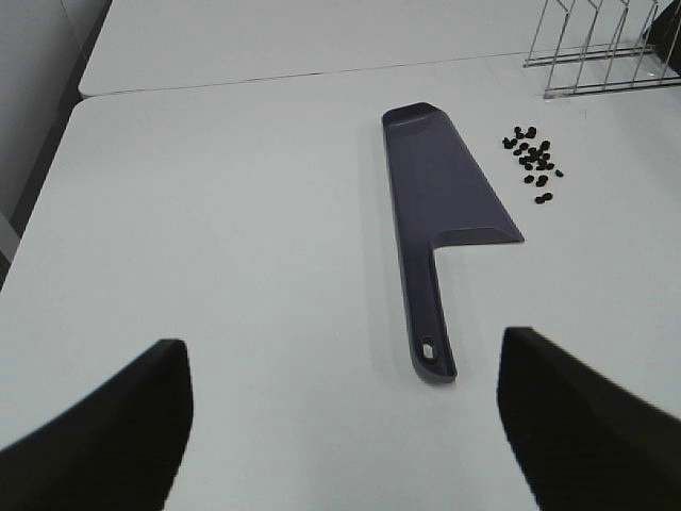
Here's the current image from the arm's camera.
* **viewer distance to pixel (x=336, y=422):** 0.357 m.
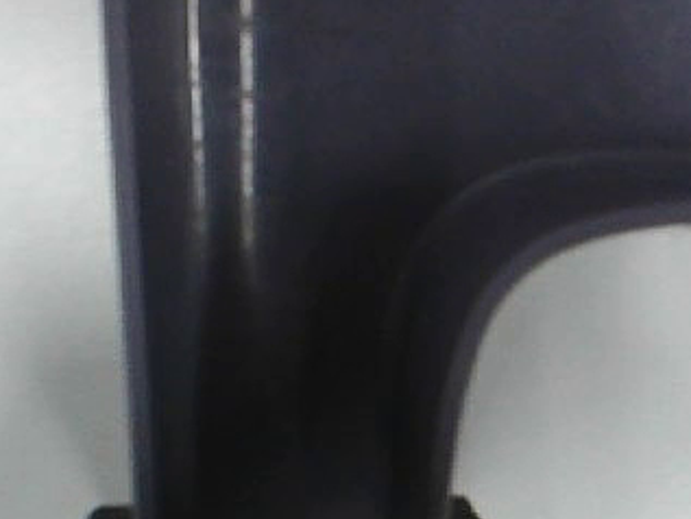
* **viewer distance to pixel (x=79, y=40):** 0.121 m.
